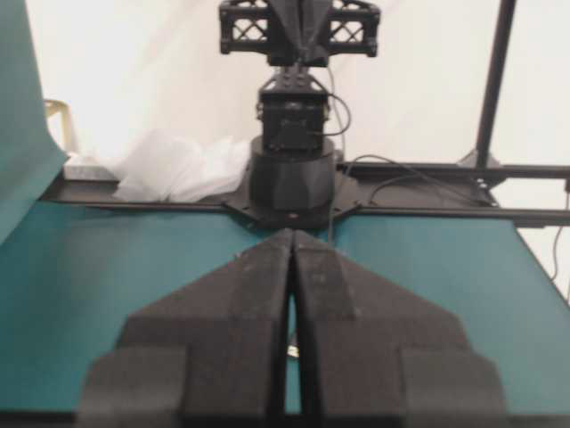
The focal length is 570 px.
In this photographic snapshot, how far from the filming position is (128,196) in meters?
0.766

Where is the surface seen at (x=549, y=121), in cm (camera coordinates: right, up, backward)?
(62.0, 20.2, -127.7)

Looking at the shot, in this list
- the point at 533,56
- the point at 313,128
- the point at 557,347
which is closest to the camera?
the point at 557,347

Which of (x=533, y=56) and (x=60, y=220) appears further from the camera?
(x=533, y=56)

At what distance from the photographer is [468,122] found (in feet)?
4.225

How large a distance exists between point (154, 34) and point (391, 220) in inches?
29.62

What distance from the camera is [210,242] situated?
0.671 m

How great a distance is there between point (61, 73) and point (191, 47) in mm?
310

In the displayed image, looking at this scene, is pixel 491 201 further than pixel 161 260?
Yes

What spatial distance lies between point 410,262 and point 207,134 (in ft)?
2.610

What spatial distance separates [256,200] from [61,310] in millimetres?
267

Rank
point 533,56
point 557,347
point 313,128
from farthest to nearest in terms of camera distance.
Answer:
point 533,56, point 313,128, point 557,347

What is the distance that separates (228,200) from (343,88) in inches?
24.51

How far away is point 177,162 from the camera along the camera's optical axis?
782mm

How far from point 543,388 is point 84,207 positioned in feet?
1.863

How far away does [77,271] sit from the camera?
0.620m

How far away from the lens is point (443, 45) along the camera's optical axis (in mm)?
1197

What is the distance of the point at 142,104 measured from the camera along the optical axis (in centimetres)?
130.8

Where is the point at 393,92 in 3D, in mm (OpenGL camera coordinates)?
(262, 263, -1259)

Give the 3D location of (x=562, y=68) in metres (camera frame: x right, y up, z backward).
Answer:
(0.620, 0.308, -1.215)

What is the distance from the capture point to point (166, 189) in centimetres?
75.9

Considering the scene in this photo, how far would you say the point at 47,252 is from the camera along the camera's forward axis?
2.137ft
